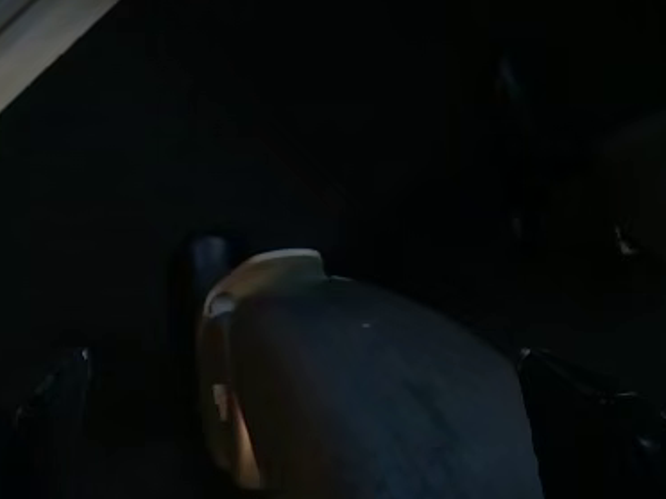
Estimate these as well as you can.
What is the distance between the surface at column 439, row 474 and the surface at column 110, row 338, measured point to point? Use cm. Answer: 54.8 cm.
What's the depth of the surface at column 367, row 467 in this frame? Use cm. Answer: 13.8 cm.
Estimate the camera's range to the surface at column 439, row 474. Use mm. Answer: 134 mm.
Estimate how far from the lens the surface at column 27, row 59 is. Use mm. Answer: 616 mm.
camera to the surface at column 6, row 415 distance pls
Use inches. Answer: 3.0 in.
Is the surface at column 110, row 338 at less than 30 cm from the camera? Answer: No.
